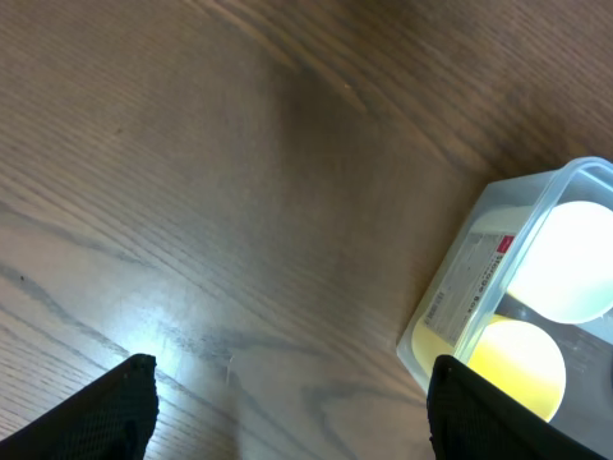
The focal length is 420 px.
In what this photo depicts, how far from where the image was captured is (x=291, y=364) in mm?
325

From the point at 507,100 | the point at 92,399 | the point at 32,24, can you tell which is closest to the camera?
the point at 92,399

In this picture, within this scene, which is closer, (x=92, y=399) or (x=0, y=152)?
(x=92, y=399)

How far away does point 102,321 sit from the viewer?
0.30m

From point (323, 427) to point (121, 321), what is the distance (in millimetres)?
179

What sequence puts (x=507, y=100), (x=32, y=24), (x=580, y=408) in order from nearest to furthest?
(x=32, y=24), (x=507, y=100), (x=580, y=408)

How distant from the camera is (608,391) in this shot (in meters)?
0.37

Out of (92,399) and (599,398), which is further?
(599,398)

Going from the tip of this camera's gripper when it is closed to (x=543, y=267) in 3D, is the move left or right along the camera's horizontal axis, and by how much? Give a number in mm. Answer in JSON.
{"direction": "right", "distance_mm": 150}

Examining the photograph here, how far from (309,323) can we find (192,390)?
0.10m

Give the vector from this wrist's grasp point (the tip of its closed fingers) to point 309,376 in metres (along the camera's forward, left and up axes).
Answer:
(0.233, -0.008, -0.082)

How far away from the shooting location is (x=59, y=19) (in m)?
0.28

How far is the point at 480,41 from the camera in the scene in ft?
1.08

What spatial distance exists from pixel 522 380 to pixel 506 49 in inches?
9.77

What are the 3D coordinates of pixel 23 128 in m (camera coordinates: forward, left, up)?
(0.281, 0.200, 0.072)

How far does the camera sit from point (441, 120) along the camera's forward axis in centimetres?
33.0

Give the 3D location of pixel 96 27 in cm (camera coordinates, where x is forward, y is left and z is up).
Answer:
(28.4, 14.9, 14.3)

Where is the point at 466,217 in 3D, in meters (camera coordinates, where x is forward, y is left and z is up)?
(0.339, -0.128, 0.010)

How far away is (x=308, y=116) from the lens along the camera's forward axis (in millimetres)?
313

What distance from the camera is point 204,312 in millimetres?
312

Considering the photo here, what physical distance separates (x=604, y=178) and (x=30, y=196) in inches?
14.85

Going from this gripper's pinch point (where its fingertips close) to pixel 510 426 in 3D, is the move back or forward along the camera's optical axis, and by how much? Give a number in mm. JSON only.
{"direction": "back", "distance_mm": 31}

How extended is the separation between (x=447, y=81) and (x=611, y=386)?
29.9cm

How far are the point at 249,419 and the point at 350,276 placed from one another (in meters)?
0.14

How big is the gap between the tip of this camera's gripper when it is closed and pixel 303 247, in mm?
226

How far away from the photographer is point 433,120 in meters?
0.33
